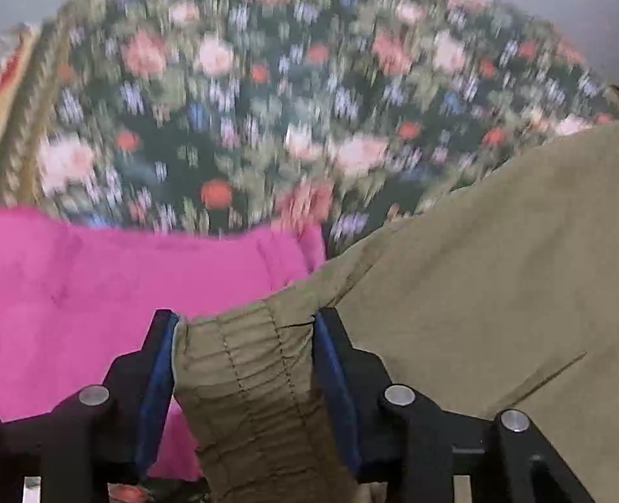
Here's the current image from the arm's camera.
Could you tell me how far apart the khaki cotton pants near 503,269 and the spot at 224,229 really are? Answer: It's about 220 mm.
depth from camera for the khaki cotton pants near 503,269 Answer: 156 mm from the camera.
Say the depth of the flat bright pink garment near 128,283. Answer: Somewhere near 246 mm.
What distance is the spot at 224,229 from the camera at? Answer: Approximately 313 mm.
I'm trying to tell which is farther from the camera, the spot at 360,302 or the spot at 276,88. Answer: I'd go with the spot at 276,88.
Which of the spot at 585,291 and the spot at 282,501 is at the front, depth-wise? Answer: The closer one is the spot at 282,501.
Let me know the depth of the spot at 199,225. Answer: Roughly 304 mm from the viewpoint.
